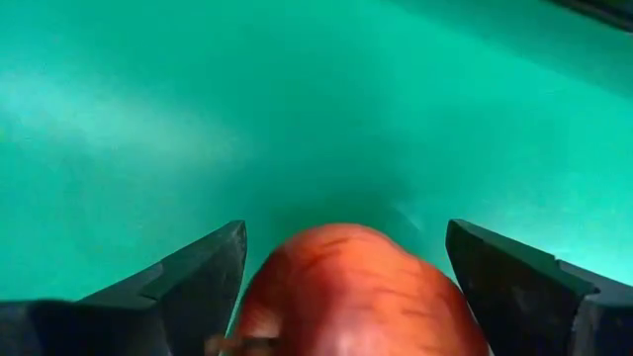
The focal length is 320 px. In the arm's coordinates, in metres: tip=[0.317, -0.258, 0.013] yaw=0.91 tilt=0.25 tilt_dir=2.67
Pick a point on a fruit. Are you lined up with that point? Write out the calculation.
Fruit: pixel (356, 291)
Where the gripper would land: (354, 233)
Error right in the image ≈ -0.001 m
Error up in the image ≈ -0.003 m
Image right, in the arm's axes = (cos(yaw), sin(yaw)) = (cos(0.91), sin(0.91)) = (0.614, 0.790)
Image up, in the arm's axes = (-sin(yaw), cos(yaw)) = (-0.790, 0.614)
Move = error right × image right + error up × image up = -0.001 × (0.614, 0.790) + (-0.003) × (-0.790, 0.614) = (0.002, -0.003) m
Goal = tip + move = (0.317, -0.258) + (0.002, -0.003) = (0.319, -0.261) m
Length of the move = √(0.002² + (-0.003)²) = 0.004 m
Lined up (within 0.02 m)? 0.004 < 0.02, so yes
